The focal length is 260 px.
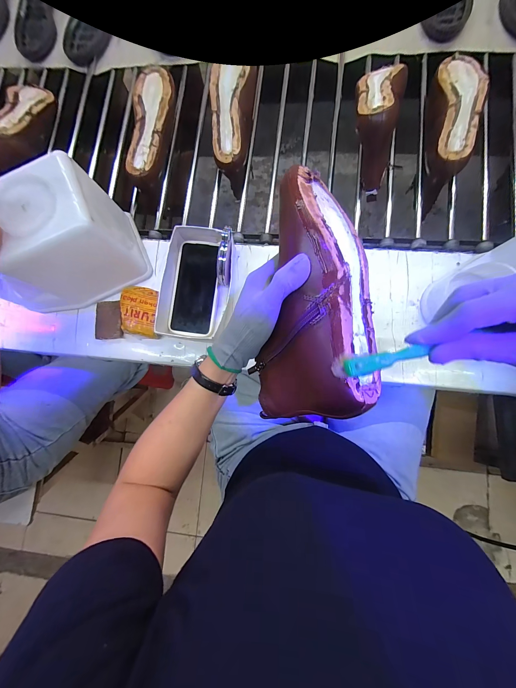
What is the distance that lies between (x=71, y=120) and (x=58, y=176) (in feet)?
1.359

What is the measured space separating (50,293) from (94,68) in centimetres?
59.5

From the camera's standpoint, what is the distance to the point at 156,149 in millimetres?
500

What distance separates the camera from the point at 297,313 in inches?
9.49

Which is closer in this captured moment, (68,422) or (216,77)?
(216,77)

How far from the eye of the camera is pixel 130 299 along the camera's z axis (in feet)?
1.507

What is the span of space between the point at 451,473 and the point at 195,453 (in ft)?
4.153

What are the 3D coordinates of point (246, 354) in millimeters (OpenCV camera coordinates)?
(-12, 11, 272)

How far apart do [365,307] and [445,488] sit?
1270 mm

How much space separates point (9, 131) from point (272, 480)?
2.462 feet

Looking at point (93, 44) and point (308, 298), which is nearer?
point (308, 298)

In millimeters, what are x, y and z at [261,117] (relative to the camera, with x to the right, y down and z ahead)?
(8, -600, 685)

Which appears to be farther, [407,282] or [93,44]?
[93,44]

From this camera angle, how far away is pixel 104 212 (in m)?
0.387

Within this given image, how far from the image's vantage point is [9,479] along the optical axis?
21.08 inches

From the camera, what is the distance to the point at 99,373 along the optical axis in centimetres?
62.9

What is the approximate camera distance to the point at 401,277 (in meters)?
0.448

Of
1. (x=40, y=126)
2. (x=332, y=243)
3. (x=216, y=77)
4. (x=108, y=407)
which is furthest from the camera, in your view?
(x=108, y=407)

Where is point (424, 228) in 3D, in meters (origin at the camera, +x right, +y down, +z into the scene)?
(0.418, -0.290, 0.647)

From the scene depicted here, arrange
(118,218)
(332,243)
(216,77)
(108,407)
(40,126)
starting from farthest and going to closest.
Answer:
(108,407)
(40,126)
(216,77)
(118,218)
(332,243)

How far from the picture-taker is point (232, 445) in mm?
514

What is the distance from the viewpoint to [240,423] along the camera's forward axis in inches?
20.46

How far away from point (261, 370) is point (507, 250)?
39.6 centimetres
